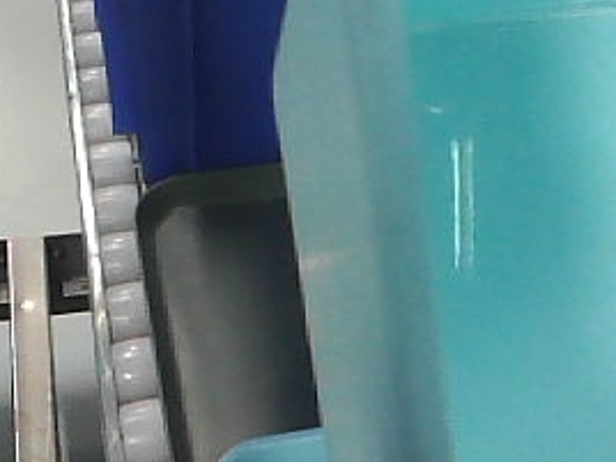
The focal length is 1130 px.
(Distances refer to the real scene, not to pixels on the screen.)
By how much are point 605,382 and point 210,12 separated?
37.5 cm

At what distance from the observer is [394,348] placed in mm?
124

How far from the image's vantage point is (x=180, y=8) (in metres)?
0.543

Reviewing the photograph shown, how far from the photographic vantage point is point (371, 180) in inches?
4.75

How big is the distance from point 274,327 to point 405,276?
0.436 meters

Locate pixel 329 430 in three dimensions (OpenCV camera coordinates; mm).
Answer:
(4, 33, 185)

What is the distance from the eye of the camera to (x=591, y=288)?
218mm

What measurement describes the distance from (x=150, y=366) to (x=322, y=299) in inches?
14.52

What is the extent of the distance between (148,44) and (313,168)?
1.312 feet

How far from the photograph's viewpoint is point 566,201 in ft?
0.736

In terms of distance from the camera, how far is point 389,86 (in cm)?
11.3

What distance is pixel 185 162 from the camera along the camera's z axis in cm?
61.9

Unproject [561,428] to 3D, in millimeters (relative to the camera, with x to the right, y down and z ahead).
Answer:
(48, 38, 213)

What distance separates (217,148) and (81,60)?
137 millimetres

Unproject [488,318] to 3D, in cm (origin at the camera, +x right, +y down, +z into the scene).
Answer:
(3.5, 1.7, 22.0)

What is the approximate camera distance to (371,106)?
0.381ft

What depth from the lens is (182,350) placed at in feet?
1.770
